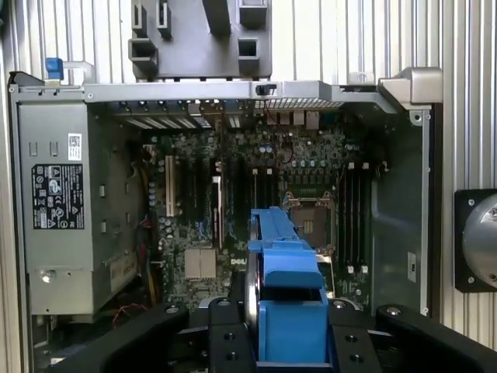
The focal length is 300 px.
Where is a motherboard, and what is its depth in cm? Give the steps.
Position in the image: (258, 178)
Edge pixels: (149, 211), (368, 212)
Apparent size = sqrt((368 - 149)^2 + (212 - 211)^2) = 219 px
Actual size: about 31.9 cm
Depth = focal length * actual size / apparent size = 300 * 31.9 / 219 = 43.7 cm
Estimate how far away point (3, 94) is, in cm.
45.2
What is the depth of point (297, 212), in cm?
44.0
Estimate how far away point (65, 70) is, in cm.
31.2
